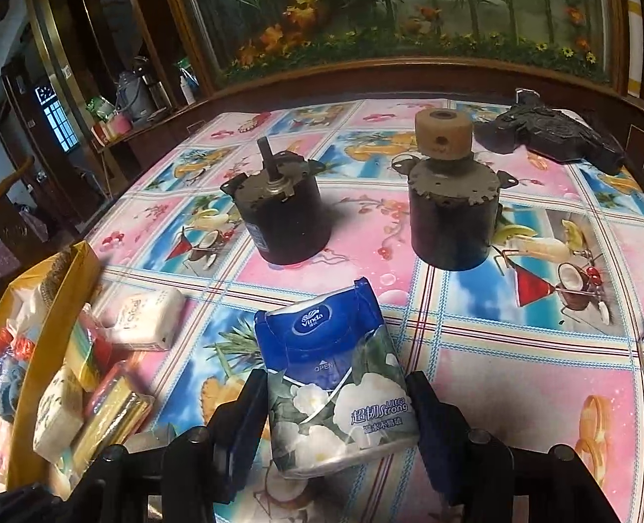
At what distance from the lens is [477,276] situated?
17.8cm

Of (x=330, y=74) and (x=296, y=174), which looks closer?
(x=296, y=174)

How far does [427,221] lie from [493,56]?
3.724 feet

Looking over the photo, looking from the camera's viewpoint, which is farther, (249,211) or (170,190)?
(170,190)

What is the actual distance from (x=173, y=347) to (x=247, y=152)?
32.2 cm

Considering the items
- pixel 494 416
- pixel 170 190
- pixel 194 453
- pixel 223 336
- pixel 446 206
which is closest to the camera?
pixel 194 453

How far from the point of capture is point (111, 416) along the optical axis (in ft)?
0.46

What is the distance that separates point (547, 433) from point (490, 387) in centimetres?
4.1

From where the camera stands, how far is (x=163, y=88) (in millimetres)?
1332

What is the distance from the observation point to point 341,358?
10.8 cm

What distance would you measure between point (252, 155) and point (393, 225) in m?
0.27

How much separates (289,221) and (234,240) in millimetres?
87

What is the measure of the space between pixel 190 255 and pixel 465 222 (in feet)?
0.77

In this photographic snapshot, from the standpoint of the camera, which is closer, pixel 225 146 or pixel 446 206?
pixel 446 206

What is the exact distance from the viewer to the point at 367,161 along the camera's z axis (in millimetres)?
316

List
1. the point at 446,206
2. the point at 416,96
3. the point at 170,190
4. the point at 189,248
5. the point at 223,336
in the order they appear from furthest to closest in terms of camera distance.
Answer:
the point at 416,96
the point at 170,190
the point at 189,248
the point at 223,336
the point at 446,206

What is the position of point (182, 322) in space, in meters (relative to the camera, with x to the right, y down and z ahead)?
(-0.106, 0.044, 0.210)

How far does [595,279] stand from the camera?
0.15 m

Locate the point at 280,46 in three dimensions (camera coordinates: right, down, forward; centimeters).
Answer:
(-19.0, -94.2, 107.6)

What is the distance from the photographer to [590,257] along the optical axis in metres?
0.16

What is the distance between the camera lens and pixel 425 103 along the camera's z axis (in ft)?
1.43

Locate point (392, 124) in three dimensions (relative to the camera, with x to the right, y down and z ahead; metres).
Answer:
(0.095, -0.194, 0.386)

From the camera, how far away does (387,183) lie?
0.28m
